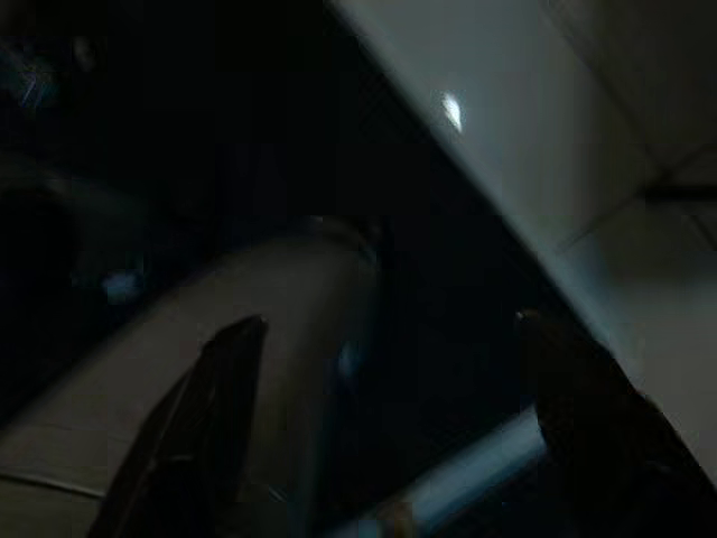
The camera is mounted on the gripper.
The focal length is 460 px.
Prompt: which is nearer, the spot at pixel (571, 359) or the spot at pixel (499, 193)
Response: It's the spot at pixel (571, 359).

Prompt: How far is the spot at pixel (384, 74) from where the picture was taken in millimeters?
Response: About 601 mm from the camera.

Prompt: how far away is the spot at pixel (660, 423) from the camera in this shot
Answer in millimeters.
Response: About 73 mm.

